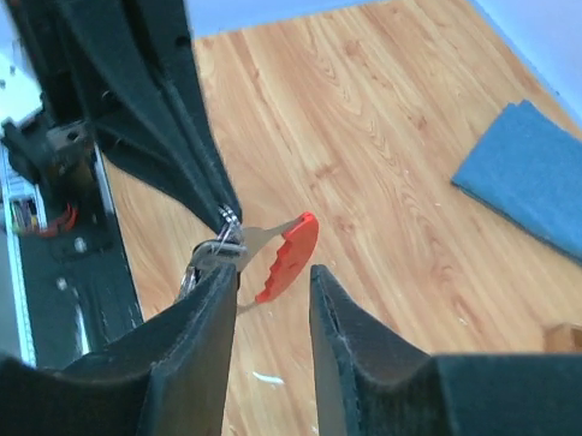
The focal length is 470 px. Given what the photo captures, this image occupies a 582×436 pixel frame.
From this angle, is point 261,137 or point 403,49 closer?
point 261,137

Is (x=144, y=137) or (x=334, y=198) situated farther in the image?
(x=334, y=198)

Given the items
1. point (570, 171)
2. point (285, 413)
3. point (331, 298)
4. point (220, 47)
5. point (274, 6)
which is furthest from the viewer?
point (274, 6)

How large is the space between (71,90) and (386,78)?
0.624 m

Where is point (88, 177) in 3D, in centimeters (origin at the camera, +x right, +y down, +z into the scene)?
(-25.3, -5.1, 58.2)

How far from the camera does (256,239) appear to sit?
0.769 feet

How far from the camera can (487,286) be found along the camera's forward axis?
1.927 ft

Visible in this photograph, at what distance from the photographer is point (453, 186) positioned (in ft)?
2.165

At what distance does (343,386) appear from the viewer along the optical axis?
0.066m

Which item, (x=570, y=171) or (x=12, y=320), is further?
(x=570, y=171)

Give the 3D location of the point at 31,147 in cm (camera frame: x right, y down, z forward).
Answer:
(-26.6, -7.3, 47.6)

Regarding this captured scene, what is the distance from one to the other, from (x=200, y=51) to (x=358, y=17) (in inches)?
11.53

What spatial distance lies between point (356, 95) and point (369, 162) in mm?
131

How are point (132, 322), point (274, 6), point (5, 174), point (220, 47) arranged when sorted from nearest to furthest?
point (132, 322)
point (5, 174)
point (220, 47)
point (274, 6)

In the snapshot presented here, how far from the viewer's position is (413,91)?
74.8cm

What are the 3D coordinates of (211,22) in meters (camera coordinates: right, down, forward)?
(-0.144, -0.353, 0.838)

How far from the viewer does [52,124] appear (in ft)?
0.739

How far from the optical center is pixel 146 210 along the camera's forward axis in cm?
60.7

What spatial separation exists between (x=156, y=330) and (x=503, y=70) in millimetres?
845

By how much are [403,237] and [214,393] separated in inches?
20.93

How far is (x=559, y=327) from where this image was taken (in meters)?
0.530

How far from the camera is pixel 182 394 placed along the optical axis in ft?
0.254

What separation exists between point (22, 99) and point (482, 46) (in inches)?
28.56
